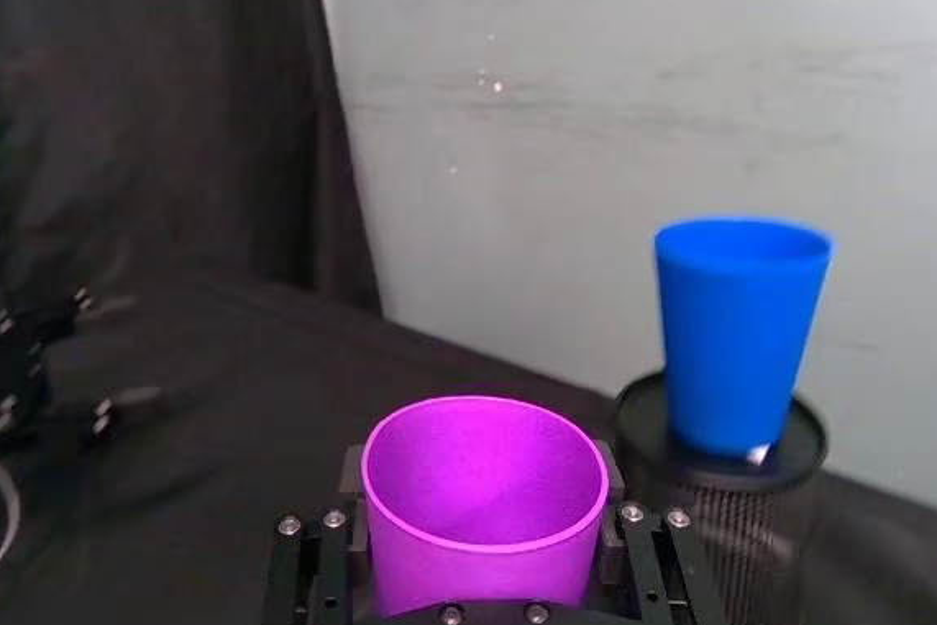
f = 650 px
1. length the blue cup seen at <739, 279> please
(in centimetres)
Along its longest axis, the blue cup seen at <739, 279> measures 9.7 cm.
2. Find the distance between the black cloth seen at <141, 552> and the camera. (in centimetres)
In this image, the depth of the black cloth seen at <141, 552> is roughly 35.9 cm.
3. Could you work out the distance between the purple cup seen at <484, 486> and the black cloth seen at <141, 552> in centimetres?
The black cloth seen at <141, 552> lies at a distance from the purple cup seen at <484, 486> of about 28.3 cm.
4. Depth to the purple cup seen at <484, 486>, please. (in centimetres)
Judging by eye, the purple cup seen at <484, 486> is 16.6 cm from the camera.
